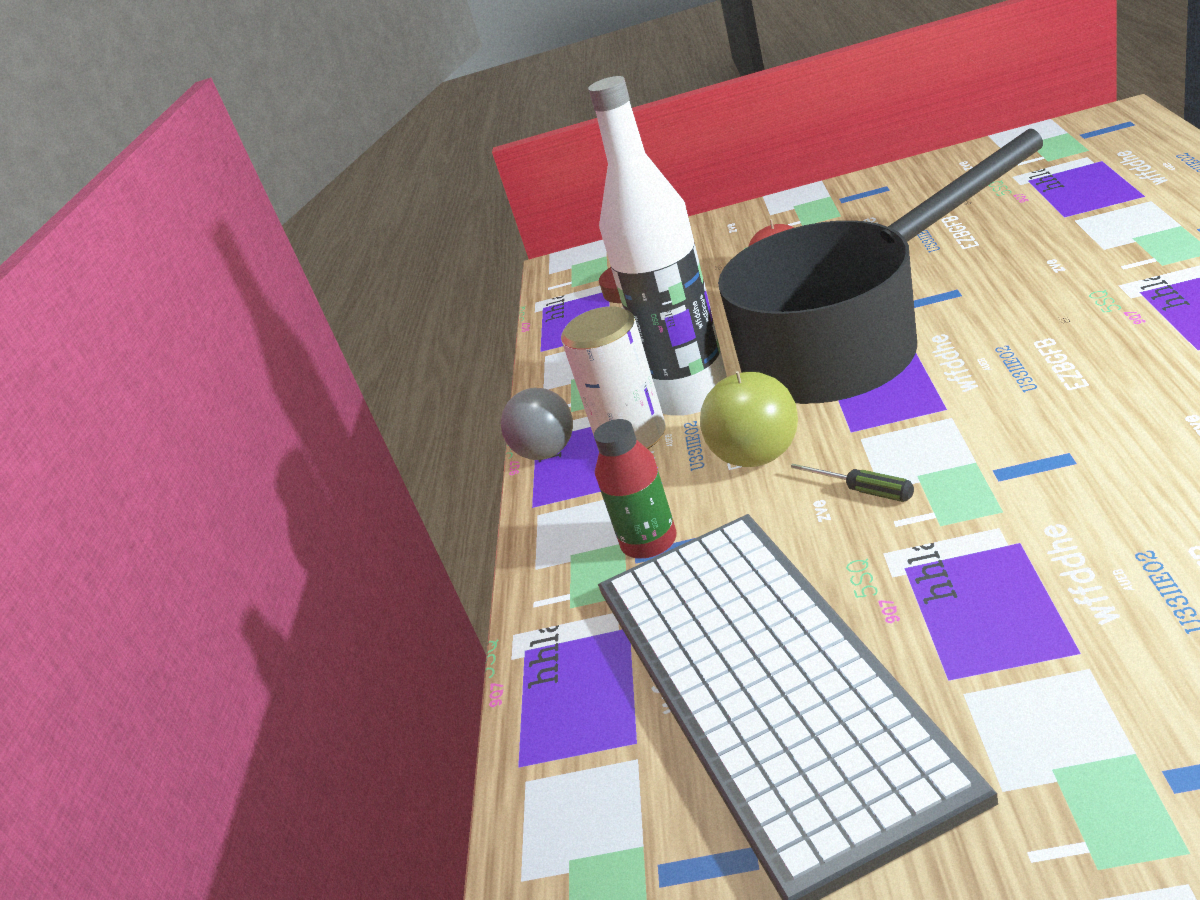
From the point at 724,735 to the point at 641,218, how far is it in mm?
434

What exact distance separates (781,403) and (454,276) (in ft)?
8.09

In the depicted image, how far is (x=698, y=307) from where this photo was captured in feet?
3.06

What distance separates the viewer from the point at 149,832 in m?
0.81

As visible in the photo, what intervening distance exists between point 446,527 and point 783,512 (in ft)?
4.58

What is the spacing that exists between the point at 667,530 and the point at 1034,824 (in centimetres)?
34.6

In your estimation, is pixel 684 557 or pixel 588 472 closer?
pixel 684 557

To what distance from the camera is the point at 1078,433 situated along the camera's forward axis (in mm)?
813

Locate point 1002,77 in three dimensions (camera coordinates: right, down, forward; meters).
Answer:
(0.519, -0.481, 1.366)

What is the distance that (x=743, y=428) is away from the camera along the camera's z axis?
2.773 feet

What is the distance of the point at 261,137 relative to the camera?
398.9cm

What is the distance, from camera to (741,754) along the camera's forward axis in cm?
63.7

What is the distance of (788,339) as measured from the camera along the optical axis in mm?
907

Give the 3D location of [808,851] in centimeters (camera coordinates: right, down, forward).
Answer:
(11.3, 21.8, 57.4)

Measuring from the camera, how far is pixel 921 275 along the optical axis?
3.516ft

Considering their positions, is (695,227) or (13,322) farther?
(695,227)

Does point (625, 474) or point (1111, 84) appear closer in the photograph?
point (625, 474)

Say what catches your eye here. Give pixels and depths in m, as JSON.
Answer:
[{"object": "ball", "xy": [536, 423], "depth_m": 0.944}, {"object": "keyboard", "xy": [791, 712], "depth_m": 0.652}]
